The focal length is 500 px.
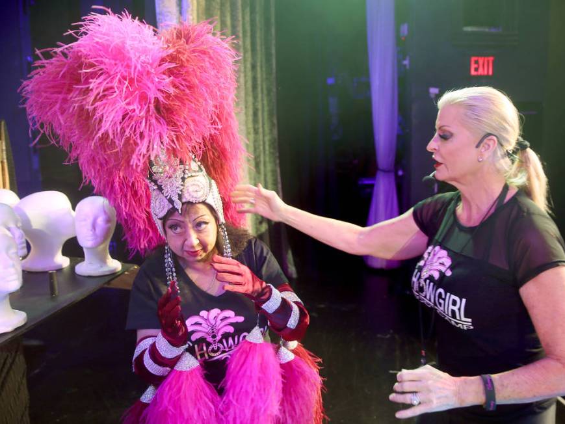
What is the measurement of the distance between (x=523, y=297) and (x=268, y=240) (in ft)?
11.4

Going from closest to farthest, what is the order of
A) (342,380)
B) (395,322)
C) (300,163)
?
(342,380) → (395,322) → (300,163)

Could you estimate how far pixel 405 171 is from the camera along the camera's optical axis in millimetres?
5000

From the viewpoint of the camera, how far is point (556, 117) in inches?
192

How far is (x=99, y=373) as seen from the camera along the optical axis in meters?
2.74

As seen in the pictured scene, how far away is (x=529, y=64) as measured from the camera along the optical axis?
4.81 meters

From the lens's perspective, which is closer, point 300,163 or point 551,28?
point 551,28

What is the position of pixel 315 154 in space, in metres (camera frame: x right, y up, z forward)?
(0.38, 0.68, 5.93)

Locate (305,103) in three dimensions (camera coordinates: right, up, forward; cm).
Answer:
(27, 123, 572)

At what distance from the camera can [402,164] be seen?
16.6ft

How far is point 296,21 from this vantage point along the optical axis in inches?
214

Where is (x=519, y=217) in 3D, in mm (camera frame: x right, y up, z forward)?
(601, -14, 1284)

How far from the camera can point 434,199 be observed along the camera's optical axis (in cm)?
166

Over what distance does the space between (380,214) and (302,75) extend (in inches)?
71.4

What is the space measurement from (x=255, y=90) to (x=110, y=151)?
3.15 meters

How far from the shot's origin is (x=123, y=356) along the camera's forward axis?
2.95 metres

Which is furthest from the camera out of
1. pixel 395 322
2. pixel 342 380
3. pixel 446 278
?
pixel 395 322

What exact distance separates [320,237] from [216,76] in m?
0.78

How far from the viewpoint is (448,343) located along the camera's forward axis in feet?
4.73

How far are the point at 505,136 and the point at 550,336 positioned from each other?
543 millimetres

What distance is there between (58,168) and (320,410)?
3.87 meters

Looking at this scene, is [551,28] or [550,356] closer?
[550,356]

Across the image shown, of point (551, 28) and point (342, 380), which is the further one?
point (551, 28)
